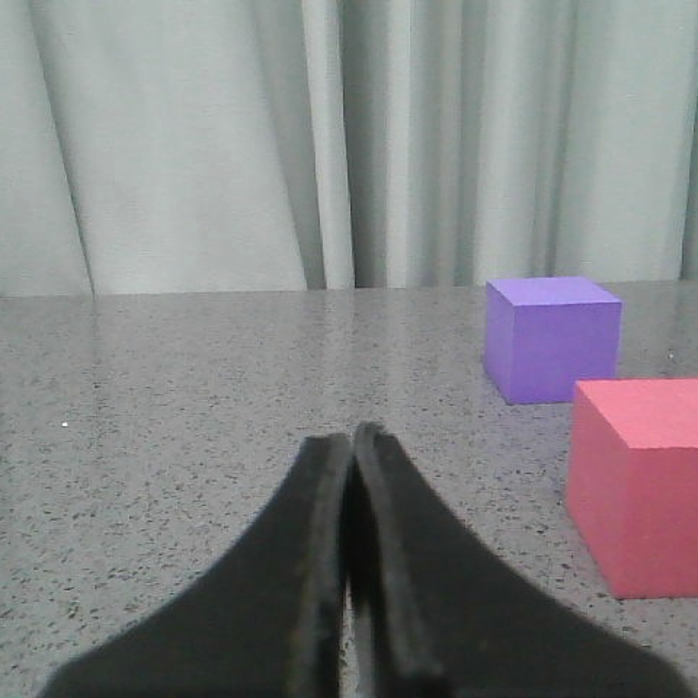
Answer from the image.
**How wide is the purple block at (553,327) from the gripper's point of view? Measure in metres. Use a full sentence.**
The physical width of the purple block at (553,327) comes out to 0.078 metres.

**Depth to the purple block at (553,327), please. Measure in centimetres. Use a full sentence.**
The range from the camera to the purple block at (553,327) is 39.6 centimetres.

